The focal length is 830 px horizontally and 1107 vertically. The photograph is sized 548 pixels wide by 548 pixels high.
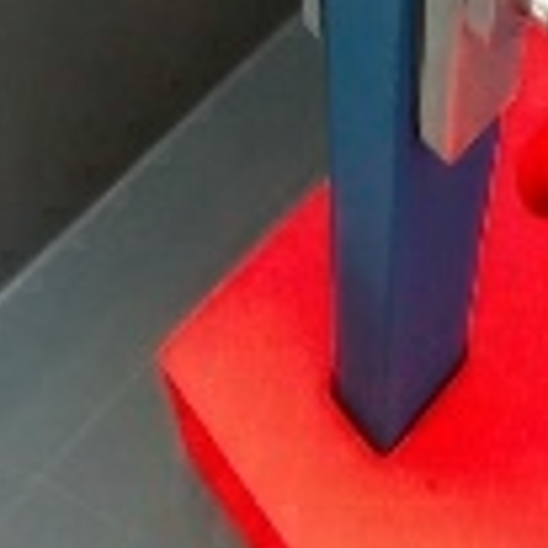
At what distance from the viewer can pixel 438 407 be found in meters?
0.22

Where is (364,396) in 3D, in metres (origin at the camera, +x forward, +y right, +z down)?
(0.208, 0.023, 0.023)

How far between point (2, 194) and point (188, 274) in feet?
0.22

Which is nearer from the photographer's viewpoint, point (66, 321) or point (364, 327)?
point (364, 327)

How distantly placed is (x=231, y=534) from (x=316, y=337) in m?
0.06

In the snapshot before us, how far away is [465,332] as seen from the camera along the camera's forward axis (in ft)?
0.70

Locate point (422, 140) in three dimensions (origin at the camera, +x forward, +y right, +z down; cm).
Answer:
(15.1, 2.8, -1.9)

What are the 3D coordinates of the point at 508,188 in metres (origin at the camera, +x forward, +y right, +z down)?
(0.247, 0.072, -0.020)

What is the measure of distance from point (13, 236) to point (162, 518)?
94mm

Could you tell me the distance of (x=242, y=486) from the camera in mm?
222

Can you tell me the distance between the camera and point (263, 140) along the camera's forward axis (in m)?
0.33

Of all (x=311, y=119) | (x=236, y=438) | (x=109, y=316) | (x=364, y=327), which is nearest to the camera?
(x=364, y=327)

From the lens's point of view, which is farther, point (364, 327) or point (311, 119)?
point (311, 119)

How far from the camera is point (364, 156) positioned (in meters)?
0.15

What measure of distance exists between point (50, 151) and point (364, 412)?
0.483ft

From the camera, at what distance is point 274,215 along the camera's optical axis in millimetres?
311

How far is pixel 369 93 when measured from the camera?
0.14 metres

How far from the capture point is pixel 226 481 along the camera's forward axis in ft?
0.78

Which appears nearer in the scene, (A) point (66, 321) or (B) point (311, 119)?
(A) point (66, 321)

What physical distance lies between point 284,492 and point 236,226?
0.364 ft

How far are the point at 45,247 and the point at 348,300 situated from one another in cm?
15.7

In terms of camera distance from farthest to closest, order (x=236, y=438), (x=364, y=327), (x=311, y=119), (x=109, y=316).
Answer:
(x=311, y=119), (x=109, y=316), (x=236, y=438), (x=364, y=327)

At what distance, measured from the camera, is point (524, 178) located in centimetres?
26.4
